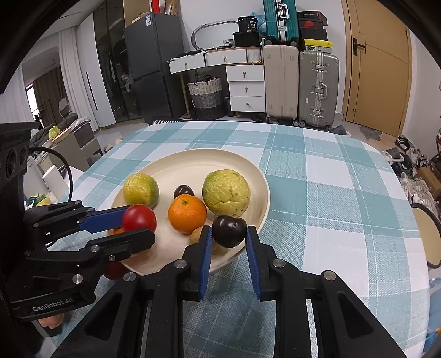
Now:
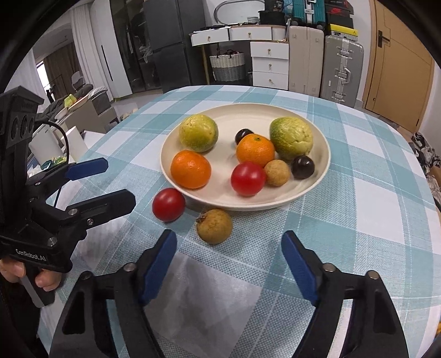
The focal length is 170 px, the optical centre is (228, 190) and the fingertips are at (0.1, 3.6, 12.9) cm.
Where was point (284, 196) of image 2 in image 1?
[215, 263]
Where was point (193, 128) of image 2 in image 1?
[130, 191]
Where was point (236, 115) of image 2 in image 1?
[184, 163]
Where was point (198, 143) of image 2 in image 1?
[137, 204]
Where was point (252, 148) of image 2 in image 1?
[179, 213]
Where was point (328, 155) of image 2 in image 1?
[266, 208]
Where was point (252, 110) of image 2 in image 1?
[201, 156]
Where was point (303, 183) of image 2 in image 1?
[234, 248]
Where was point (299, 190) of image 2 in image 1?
[231, 256]
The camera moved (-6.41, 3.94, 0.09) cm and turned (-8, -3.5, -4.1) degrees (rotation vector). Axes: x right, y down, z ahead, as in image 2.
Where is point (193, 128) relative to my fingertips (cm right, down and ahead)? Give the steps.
Same point in image 1: (130, 191)
Lens distortion: too large to triangulate
Depth by eye ≈ 18.4 cm
Right of the camera ≈ -4.1 cm
Down from the camera ≈ -7.2 cm
Offset = (right, down, depth) − fingertips = (-4.1, -7.2, 18.4) − (0.1, 3.6, 12.9) = (-4.2, -10.8, 5.5) cm
Between the fingers? no
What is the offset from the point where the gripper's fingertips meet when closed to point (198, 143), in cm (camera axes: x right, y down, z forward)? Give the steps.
Same point in image 1: (137, 204)
Lens distortion: too large to triangulate
Depth by eye ≈ 19.2 cm
Right of the camera ≈ -3.6 cm
Down from the camera ≈ -5.6 cm
Offset = (right, down, depth) − fingertips = (-3.6, -5.6, 19.2) − (0.1, 3.6, 12.9) = (-3.7, -9.2, 6.3) cm
Between the fingers? no
